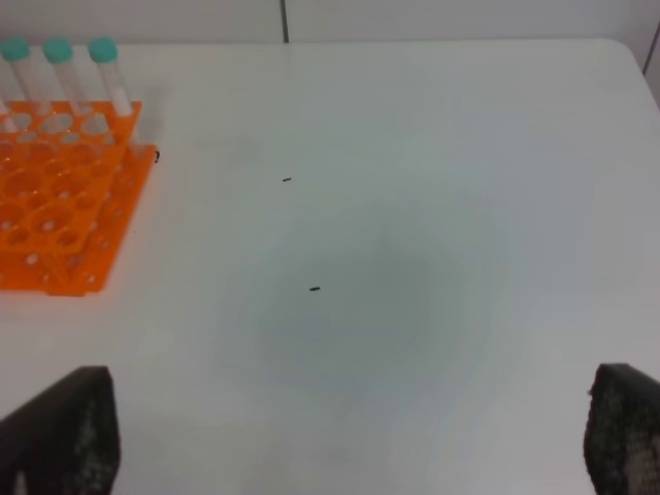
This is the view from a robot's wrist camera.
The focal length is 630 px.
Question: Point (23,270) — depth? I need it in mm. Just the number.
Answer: 475

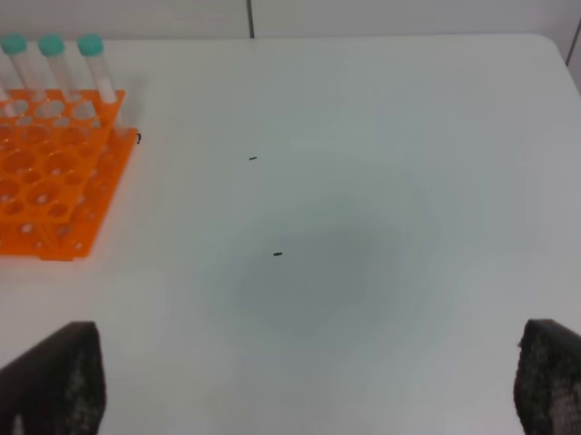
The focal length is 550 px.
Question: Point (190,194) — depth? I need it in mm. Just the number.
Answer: 520

